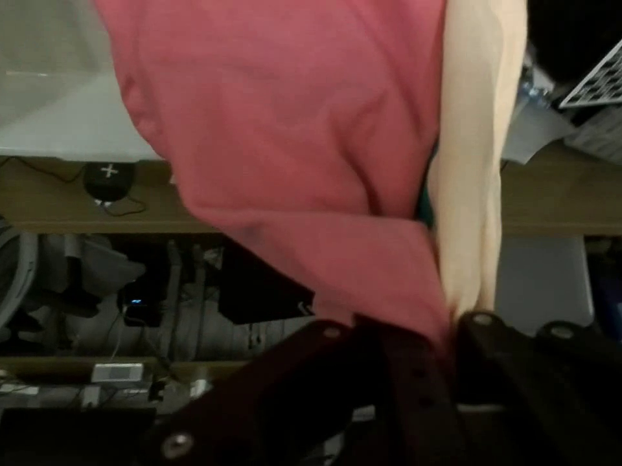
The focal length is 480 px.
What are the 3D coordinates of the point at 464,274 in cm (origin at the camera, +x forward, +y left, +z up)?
(13.1, -4.3, -1.2)

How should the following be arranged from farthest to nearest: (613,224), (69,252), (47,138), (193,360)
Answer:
1. (193,360)
2. (69,252)
3. (613,224)
4. (47,138)

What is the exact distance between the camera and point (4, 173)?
1.100 meters

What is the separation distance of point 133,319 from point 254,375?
116.00 inches

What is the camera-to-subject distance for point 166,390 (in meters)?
2.482

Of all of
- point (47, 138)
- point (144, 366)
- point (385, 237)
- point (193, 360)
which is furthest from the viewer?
point (193, 360)

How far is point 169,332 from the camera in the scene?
2929mm

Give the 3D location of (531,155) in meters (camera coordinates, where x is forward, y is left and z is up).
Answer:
(1.019, -0.480, 0.170)

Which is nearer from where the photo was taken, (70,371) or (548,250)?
(548,250)

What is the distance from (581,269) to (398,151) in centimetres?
162.9

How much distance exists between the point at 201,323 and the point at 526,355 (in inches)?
123.15

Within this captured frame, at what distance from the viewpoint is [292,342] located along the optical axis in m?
0.116

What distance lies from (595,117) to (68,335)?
2.929m

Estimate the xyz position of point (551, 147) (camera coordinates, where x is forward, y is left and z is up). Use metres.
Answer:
(1.033, -0.532, 0.188)

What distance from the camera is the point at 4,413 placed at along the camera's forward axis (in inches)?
102.08

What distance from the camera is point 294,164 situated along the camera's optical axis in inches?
5.54

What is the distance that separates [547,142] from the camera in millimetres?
971

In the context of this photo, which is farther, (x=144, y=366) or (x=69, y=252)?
(x=144, y=366)

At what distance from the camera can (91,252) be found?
6.222 ft

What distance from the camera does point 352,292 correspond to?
125mm

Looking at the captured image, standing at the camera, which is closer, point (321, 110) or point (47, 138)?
point (321, 110)

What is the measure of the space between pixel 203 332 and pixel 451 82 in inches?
122.90

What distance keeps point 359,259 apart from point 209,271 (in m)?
3.171
